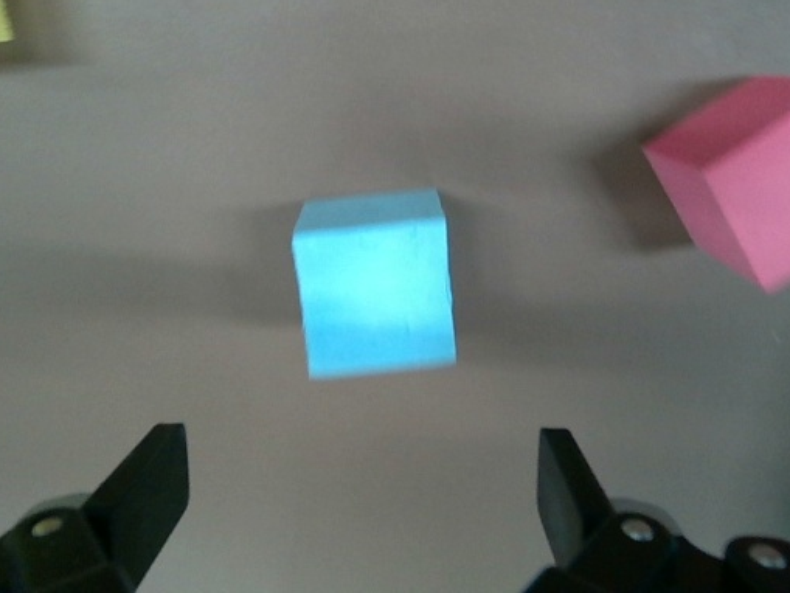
From the fingertips, how far forward (along the gripper axis) is the top block @ (773, 174)? Reply in plain English.
Answer: Something like 6.9 centimetres.
Test item: indicate whether the top block @ (773, 174) is located left or right of the gripper. Reply in plain English.
Answer: I'd say right.
